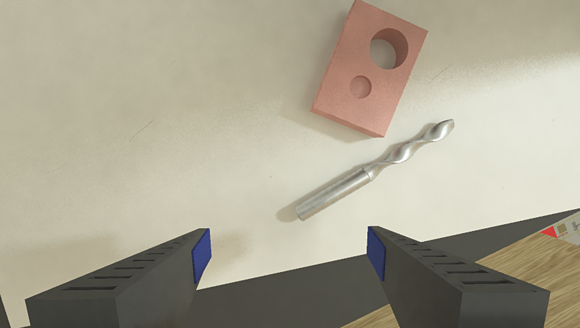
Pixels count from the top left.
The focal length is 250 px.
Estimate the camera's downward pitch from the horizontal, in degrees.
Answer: 84°
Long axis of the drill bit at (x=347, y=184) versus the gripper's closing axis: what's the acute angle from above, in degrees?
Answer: 30°
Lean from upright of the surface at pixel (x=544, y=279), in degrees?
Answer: 0°
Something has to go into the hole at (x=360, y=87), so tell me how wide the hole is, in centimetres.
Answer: 1.3 cm
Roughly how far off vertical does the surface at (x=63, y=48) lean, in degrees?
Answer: 90°
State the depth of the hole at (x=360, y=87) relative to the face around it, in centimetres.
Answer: 0.4 cm
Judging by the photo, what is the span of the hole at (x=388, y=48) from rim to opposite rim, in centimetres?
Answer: 2.4 cm
